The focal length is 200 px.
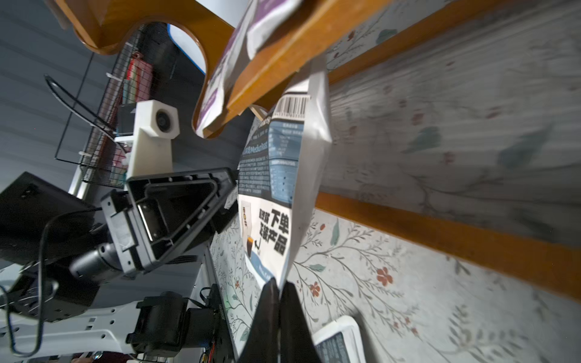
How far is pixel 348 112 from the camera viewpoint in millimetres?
279

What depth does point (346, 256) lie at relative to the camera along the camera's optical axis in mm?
214

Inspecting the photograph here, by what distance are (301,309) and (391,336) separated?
13.3 centimetres

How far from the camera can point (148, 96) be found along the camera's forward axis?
0.461m

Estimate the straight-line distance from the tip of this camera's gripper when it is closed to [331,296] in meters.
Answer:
0.146

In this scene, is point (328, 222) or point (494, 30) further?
point (328, 222)

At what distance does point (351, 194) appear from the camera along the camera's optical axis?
232mm

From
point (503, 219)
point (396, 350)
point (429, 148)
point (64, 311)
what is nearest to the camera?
point (503, 219)

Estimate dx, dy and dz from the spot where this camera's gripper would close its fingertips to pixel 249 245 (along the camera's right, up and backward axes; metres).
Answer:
(-0.019, 0.016, -0.017)

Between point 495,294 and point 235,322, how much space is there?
14.95 inches

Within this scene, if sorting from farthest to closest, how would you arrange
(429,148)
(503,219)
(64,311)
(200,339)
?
(200,339) → (64,311) → (429,148) → (503,219)

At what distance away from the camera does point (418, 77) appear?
8.00 inches

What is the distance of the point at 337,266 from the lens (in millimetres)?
220

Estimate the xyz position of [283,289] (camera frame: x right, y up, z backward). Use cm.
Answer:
(0.1, -4.3, -8.5)

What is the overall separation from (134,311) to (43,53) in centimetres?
59.2

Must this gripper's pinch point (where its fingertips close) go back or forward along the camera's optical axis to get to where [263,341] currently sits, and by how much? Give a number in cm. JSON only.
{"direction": "back", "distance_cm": 3.3}

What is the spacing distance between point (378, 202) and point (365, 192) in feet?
0.063

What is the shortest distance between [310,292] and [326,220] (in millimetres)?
81

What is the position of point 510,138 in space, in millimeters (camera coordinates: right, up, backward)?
(149, 24, -133)

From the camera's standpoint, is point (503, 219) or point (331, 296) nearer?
point (503, 219)

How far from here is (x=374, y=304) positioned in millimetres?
175

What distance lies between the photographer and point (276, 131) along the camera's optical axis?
0.096m

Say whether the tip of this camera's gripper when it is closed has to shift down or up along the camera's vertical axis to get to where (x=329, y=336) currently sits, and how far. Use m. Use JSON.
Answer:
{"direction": "down", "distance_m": 0.090}

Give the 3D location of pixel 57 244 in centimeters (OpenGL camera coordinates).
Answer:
(-18.8, -5.2, -17.0)

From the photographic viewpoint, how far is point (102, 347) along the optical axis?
0.316m

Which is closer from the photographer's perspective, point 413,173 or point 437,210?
point 437,210

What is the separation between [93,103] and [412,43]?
2.313ft
